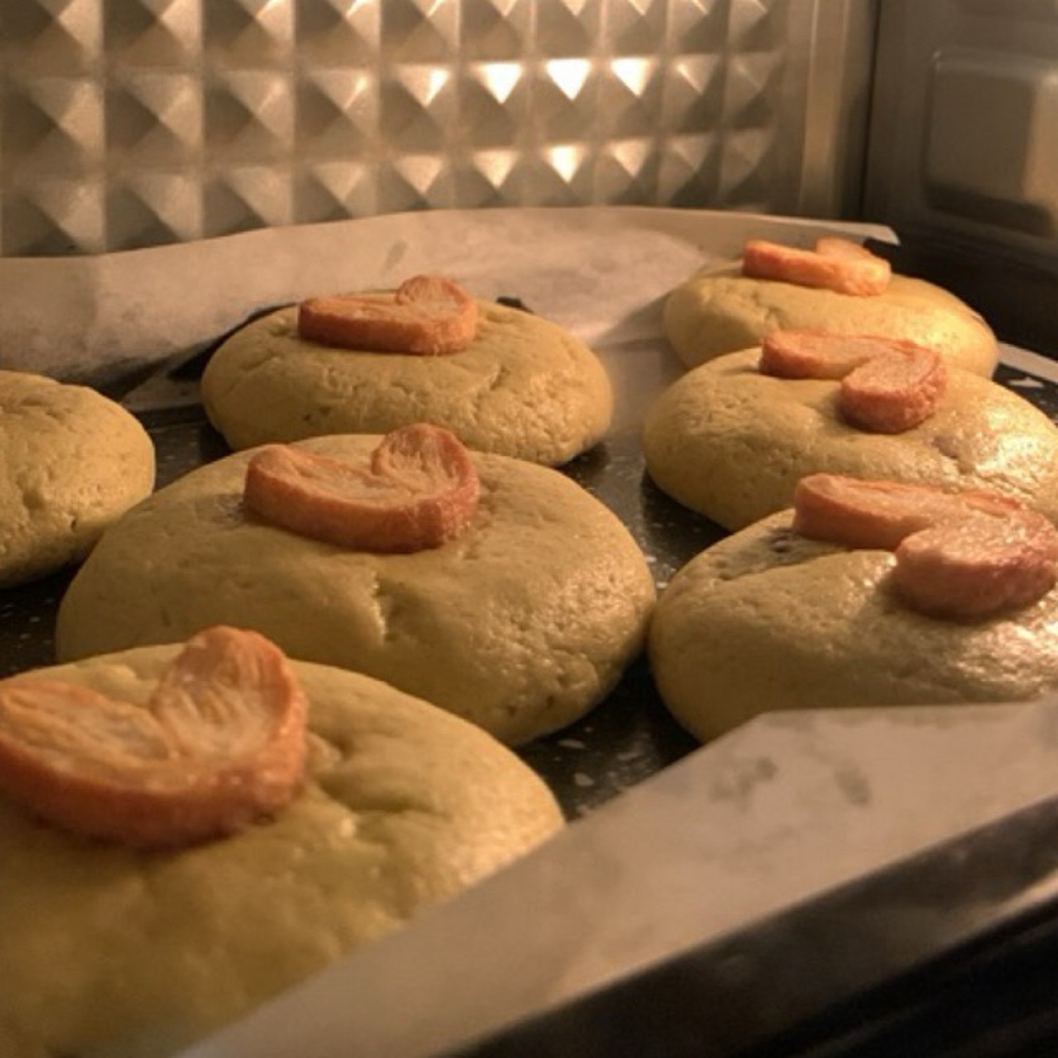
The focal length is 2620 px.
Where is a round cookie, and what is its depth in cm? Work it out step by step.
Position in the image: (389, 609)
Opposite edges: (81, 569), (647, 614)
Size in the image = √((647 - 81)² + (614 - 569)²) = 568 px
Actual size ≈ 9.0 cm
Distance from the camera = focal length · actual size / size in the image = 2620 · 9.0 / 568 = 41.5 cm
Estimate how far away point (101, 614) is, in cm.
41.9
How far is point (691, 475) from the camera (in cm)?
49.1
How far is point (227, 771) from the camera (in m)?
0.332
